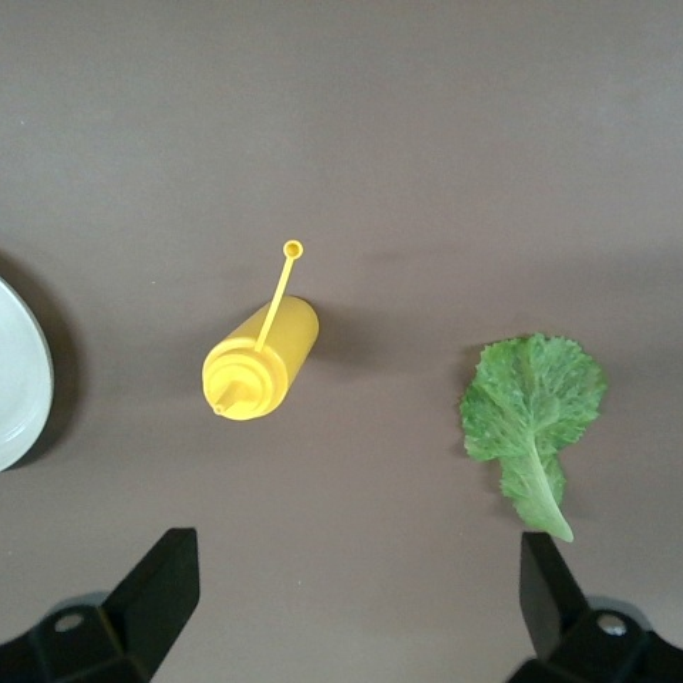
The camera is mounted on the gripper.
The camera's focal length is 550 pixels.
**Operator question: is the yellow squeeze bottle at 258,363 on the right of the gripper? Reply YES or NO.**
NO

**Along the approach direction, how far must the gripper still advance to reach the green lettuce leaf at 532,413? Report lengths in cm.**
The green lettuce leaf at 532,413 is 27.3 cm ahead.

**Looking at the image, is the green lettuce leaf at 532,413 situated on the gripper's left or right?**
I'm going with right.

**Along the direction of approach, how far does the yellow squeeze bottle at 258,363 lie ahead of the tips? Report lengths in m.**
That'd be 0.134 m.

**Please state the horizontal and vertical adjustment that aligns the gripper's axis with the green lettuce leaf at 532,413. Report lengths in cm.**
It's 11.9 cm to the right and 2.7 cm down in the gripper's frame.

